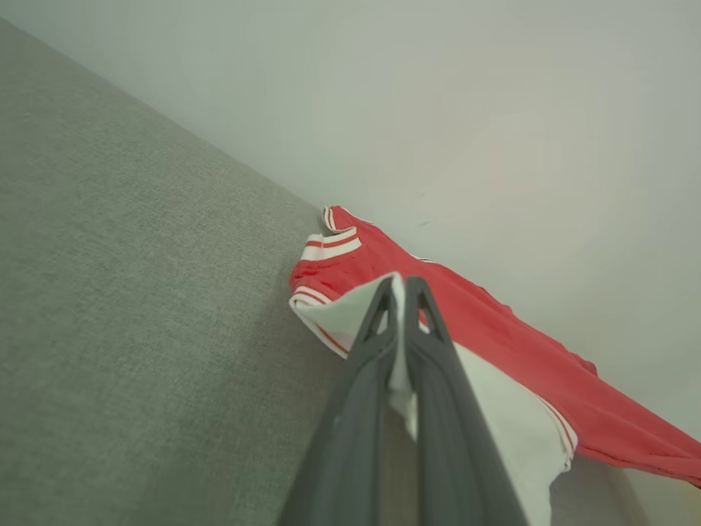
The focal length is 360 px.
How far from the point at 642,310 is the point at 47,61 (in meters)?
0.94

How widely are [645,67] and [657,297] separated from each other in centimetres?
44.6

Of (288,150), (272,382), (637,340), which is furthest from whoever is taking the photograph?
(637,340)

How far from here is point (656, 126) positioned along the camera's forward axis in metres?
0.46

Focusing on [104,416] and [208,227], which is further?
[208,227]

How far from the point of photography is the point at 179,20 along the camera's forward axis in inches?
17.72

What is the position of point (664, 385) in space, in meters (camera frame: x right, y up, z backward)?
(0.785, -0.306, -0.748)

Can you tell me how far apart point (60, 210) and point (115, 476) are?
0.456 ft

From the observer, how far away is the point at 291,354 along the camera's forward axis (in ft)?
0.69

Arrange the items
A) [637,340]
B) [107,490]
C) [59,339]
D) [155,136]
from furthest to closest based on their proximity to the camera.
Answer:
[637,340], [155,136], [59,339], [107,490]

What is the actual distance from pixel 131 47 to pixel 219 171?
0.945 ft

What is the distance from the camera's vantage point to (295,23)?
0.44 metres

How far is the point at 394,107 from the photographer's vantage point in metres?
0.48

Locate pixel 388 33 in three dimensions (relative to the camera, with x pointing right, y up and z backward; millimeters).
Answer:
(48, 286, -439)

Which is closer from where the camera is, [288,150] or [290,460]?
[290,460]

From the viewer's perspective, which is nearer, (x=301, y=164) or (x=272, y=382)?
(x=272, y=382)

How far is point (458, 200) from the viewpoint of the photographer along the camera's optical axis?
1.796ft

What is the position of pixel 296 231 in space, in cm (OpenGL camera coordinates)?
(-4.5, 2.7, -31.4)

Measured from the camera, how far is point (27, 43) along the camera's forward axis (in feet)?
0.99

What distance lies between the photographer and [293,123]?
0.51 metres

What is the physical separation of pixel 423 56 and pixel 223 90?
264 mm

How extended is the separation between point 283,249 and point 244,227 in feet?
0.10

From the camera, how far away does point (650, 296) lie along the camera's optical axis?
0.61 meters
